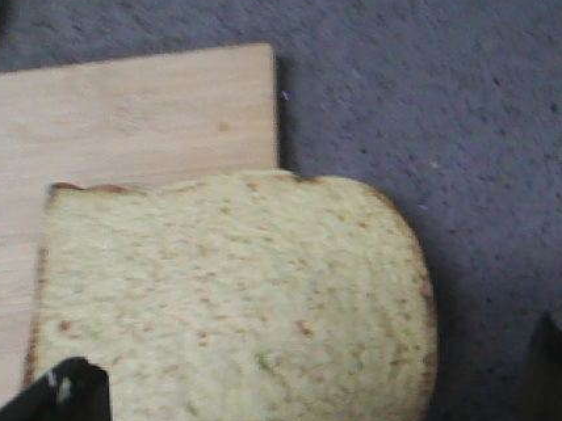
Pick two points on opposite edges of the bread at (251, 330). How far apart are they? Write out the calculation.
Actual span ≈ 14.4 cm
Edges: (31, 342), (434, 321)
Span in pixels = √((434 − 31)² + (342 − 321)²) = 404 px
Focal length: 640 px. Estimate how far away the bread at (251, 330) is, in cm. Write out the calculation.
Depth = focal length × actual span ÷ span in pixels = 640 × 14.4 ÷ 404 = 22.8 cm
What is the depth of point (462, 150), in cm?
28.2
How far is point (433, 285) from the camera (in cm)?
26.2
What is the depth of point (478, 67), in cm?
29.7
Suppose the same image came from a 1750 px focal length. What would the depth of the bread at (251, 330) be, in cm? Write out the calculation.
Depth = focal length × actual span ÷ span in pixels = 1750 × 14.4 ÷ 404 = 62.4 cm
